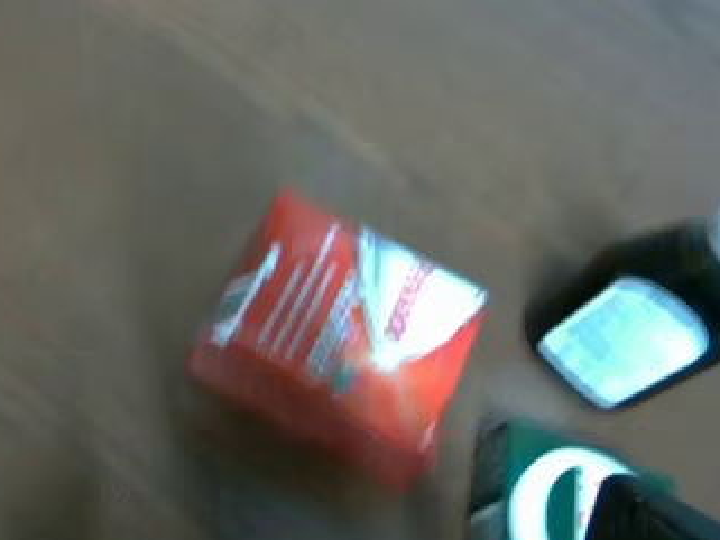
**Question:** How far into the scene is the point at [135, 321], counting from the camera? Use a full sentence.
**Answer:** The point at [135, 321] has a depth from the camera of 248 mm.

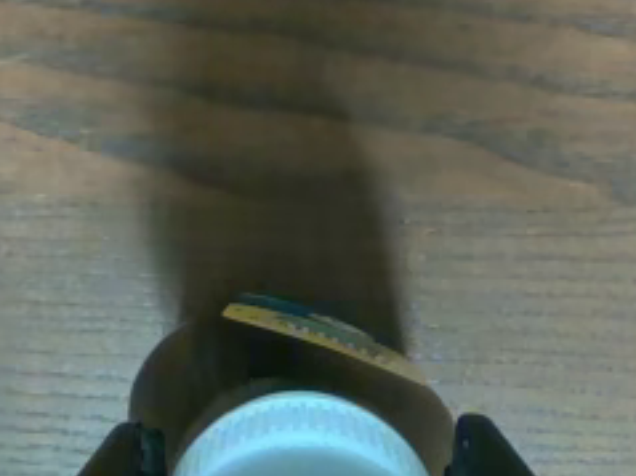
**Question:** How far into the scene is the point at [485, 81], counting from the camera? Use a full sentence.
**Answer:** The point at [485, 81] has a depth from the camera of 193 mm.

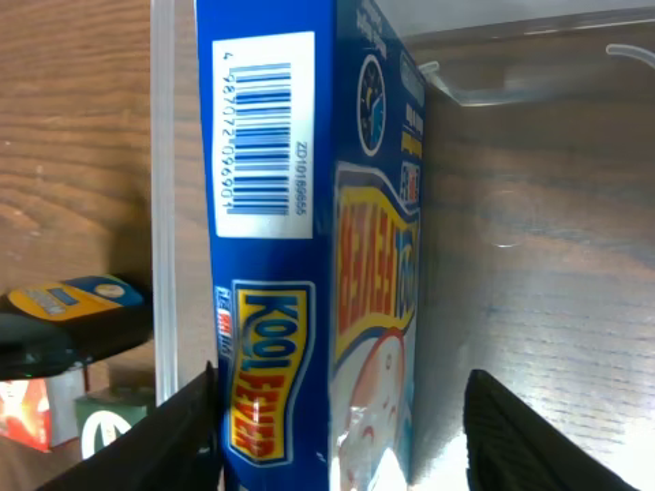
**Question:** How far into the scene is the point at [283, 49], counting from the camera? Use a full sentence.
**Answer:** The point at [283, 49] has a depth from the camera of 72 mm.

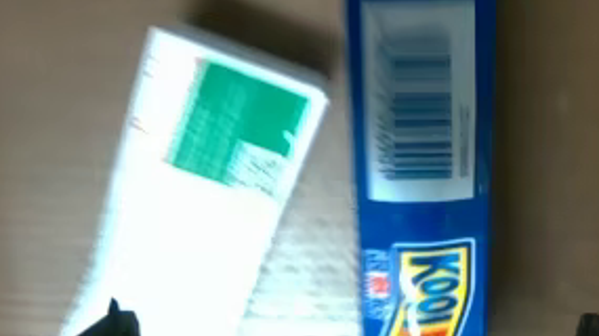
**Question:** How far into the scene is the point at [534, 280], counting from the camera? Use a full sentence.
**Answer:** The point at [534, 280] has a depth from the camera of 225 mm.

